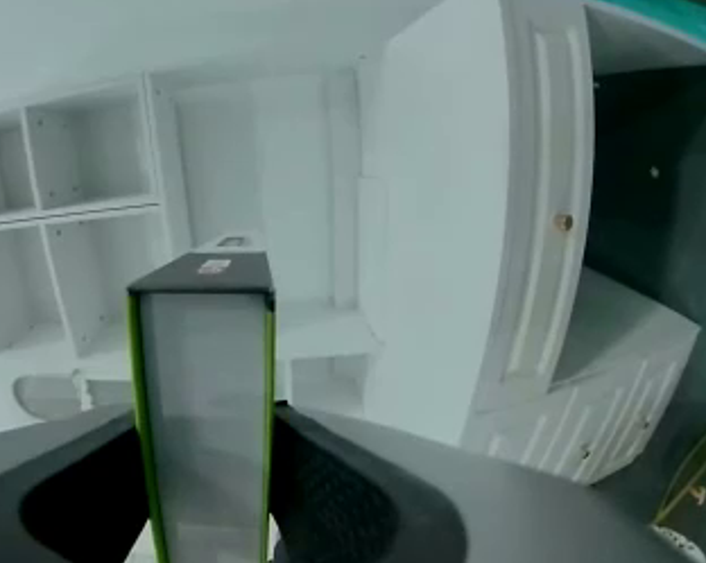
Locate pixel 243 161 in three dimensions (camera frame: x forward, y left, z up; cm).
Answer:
(86.3, 28.6, 32.8)

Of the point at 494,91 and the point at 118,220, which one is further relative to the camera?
the point at 118,220

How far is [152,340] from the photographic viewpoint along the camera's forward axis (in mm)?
78

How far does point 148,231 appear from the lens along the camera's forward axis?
2.761ft

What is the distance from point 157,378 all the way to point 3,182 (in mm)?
1161

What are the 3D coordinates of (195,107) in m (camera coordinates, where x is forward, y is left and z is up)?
(0.764, 0.394, 0.467)

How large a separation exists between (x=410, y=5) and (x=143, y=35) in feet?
2.497

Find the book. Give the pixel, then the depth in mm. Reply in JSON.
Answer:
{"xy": [202, 349], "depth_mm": 83}

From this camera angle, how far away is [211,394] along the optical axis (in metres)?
0.087

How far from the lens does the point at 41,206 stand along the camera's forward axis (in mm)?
537

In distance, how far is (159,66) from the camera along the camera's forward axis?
20.39 inches

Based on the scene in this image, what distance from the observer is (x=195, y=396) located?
8.6 centimetres

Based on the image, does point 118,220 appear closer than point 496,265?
No

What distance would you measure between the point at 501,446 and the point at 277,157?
2.725ft

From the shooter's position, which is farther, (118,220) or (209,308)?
(118,220)

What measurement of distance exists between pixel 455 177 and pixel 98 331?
988mm

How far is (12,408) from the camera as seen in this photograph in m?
0.688

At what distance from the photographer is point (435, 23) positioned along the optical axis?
0.471m
